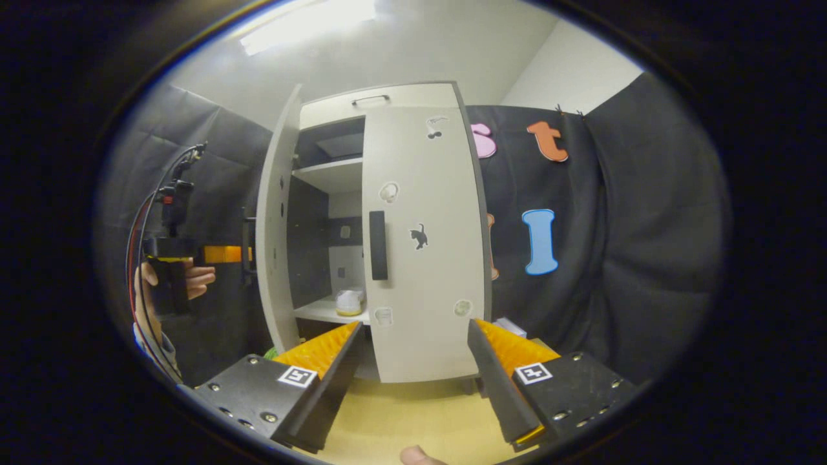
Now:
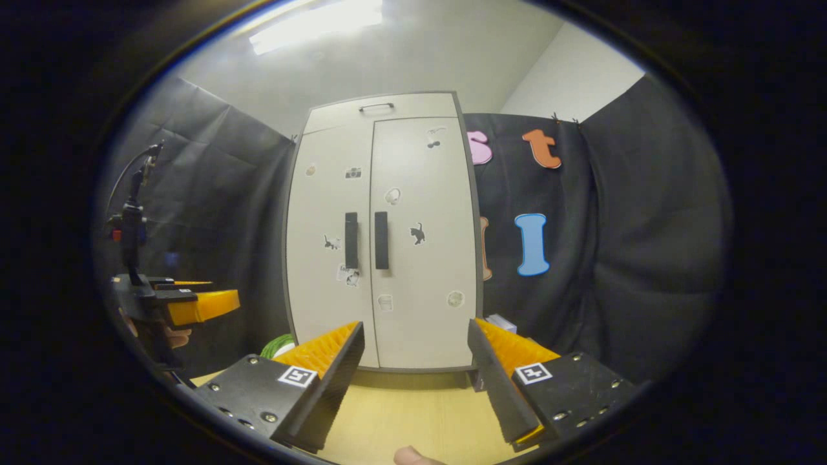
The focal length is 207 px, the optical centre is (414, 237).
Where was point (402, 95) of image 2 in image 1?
[398, 86]
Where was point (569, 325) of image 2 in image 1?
[576, 326]
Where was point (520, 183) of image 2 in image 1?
[526, 177]
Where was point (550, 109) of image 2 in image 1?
[554, 101]
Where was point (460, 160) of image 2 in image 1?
[463, 152]
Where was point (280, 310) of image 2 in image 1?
hidden
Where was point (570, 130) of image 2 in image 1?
[575, 122]
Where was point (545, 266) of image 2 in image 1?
[554, 264]
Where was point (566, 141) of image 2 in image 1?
[572, 134]
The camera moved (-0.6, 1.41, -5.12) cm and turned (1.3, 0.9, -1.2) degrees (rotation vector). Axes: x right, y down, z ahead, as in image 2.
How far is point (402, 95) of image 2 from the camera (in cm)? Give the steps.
Same point in image 1: (398, 86)
Lens distortion: too large to triangulate
Estimated depth ≈ 57.3 cm
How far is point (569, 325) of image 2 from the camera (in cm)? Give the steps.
Same point in image 1: (576, 326)
Lens distortion: too large to triangulate
Estimated depth ≈ 81.6 cm
